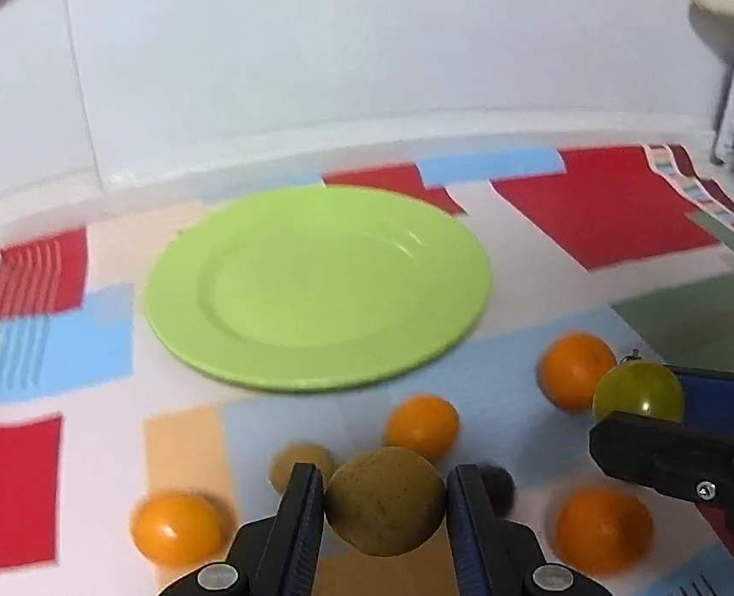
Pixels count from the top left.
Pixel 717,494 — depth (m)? 0.09 metres, roughly.
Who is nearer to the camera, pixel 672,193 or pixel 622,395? Looks like pixel 622,395.
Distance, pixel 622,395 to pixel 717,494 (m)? It comes to 0.05 metres.
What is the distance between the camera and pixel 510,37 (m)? Looks like 0.44 metres.
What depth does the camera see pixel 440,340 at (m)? Its depth is about 0.27 metres.
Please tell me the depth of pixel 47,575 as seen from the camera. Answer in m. Around 0.18 metres.
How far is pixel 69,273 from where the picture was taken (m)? The camera is 0.37 metres from pixel 69,273.
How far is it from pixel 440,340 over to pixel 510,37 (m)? approx 0.33 metres
